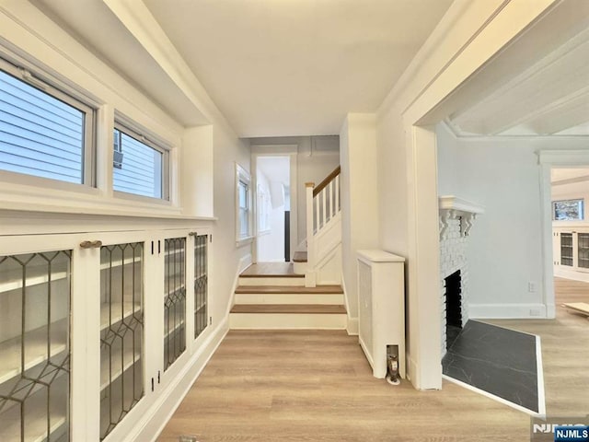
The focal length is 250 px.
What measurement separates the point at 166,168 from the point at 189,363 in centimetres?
166

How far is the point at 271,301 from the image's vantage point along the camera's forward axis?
3.13 meters

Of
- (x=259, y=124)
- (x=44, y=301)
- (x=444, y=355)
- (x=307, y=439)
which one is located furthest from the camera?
(x=259, y=124)

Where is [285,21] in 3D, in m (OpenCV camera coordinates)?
(-0.05, -1.13, 1.43)

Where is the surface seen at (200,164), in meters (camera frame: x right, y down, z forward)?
(-0.93, -0.56, 2.47)

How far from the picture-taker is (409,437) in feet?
4.77

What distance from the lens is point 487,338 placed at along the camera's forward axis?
8.91ft

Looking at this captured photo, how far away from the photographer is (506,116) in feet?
8.84

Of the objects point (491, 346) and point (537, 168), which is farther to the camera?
point (537, 168)

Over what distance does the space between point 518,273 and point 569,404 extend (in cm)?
198

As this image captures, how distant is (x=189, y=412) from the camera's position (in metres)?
1.64

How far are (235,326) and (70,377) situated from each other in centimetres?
204

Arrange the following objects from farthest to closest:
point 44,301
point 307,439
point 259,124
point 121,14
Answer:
point 259,124
point 307,439
point 121,14
point 44,301

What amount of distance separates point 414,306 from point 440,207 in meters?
0.83

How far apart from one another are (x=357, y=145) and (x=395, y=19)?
138cm

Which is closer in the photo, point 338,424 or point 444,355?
point 338,424

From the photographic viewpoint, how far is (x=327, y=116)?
2.75m

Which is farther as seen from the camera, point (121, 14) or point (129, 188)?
point (129, 188)

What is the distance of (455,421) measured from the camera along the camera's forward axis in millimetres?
1565

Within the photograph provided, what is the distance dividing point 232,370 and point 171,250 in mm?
1160

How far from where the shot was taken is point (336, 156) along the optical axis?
456 cm

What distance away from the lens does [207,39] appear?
61.7 inches

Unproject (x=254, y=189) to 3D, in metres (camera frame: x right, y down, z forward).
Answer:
(-0.72, -0.57, 4.50)
